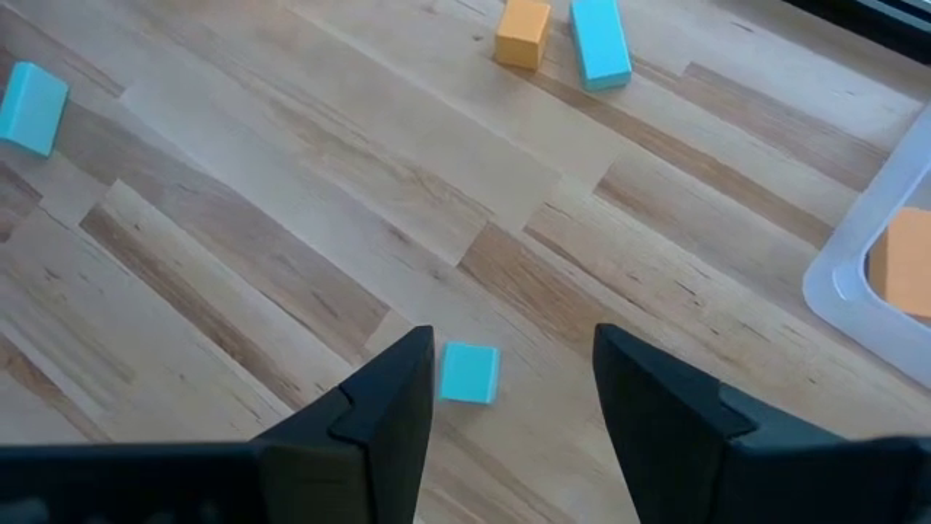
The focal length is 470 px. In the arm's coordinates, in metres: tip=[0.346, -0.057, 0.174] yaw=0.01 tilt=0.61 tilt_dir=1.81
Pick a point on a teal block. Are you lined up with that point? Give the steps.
Teal block: at (469, 373)
Spot straight below the gripper: (540, 363)
Offset right in the picture: about -0.038 m
Offset up in the picture: about -0.006 m
Picture right, in the arm's axes = (cos(yaw), sin(yaw)) = (cos(0.01), sin(0.01)) = (1.000, 0.010)
Picture up, in the arm's axes = (-sin(yaw), cos(yaw)) = (-0.010, 1.000)
Move = offset right * picture right + offset up * picture up = -0.038 * (1.000, 0.010) + (-0.006) * (-0.010, 1.000) = (-0.038, -0.006) m
New position = tip + move = (0.346, -0.057) + (-0.038, -0.006) = (0.308, -0.063) m
Length of the move = sqrt((-0.038)^2 + (-0.006)^2) = 0.038 m
Lined up (within 0.02 m)? 0.038 >= 0.02, so no
